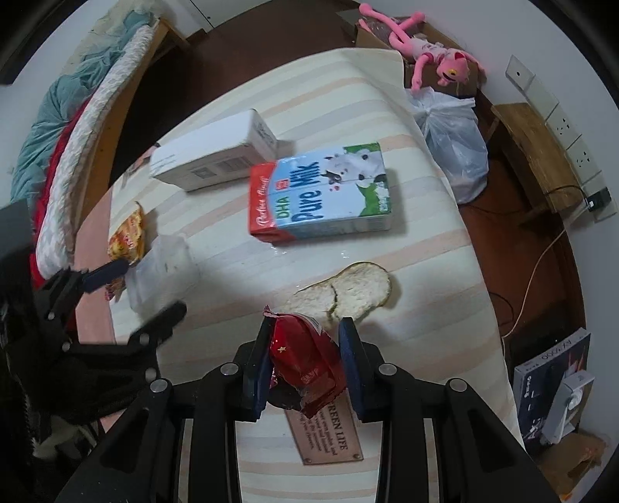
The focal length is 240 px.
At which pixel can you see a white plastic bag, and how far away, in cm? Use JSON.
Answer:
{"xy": [452, 143], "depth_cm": 44.5}

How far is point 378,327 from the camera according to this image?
0.140m

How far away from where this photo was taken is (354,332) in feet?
0.324

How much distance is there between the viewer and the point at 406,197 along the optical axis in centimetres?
14.6

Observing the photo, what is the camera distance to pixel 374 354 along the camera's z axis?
0.085 meters

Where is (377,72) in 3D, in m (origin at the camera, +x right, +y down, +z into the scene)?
(0.081, -0.221, 0.202)

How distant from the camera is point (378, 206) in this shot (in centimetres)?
11.8

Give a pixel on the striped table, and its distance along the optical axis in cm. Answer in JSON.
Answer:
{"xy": [386, 255], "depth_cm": 14.5}

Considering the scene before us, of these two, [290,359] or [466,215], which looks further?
[466,215]

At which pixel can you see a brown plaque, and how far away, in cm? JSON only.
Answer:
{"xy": [328, 437], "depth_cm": 13.6}

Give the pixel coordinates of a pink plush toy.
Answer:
(433, 54)

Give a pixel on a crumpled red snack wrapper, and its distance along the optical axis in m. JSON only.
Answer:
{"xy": [306, 356], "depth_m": 0.089}

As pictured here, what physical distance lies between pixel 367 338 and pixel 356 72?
23.4 centimetres

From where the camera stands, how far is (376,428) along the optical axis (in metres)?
0.128

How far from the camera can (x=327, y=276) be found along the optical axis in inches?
6.06

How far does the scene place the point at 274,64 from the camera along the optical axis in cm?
79.3

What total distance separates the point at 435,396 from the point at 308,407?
57 mm

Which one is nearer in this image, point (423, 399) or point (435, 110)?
point (423, 399)

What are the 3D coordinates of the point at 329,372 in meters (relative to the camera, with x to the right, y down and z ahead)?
(0.009, 0.046, 0.094)

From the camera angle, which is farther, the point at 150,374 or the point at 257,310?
the point at 257,310

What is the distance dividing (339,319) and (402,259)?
5.5cm

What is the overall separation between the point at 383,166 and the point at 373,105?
0.295ft
